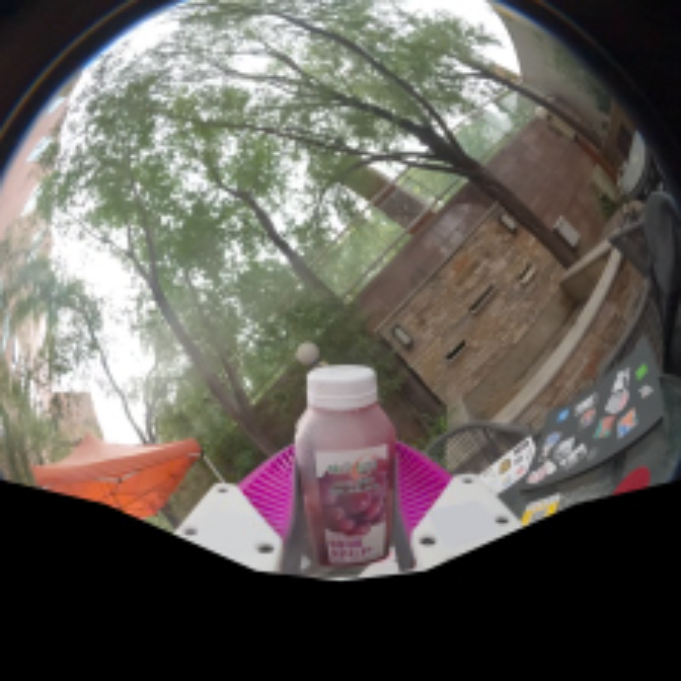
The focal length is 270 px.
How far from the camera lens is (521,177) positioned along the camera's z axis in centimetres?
281.2

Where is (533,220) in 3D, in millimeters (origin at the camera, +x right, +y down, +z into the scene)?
(2808, -1740, 2812)

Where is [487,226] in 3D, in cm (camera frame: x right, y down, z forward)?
(205.4, -158.6, 308.5)

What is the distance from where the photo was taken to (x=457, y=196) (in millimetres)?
3203

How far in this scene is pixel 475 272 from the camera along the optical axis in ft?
10.299

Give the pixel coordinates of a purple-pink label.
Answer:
(342,466)

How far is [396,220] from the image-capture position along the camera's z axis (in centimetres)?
334.9

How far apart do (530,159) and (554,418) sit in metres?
4.710

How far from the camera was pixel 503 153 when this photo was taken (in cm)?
287.6

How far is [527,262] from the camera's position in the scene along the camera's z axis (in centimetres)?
289.2

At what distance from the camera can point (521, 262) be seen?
9.601 feet

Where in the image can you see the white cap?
[342,390]

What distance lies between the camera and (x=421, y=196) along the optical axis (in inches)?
130.41
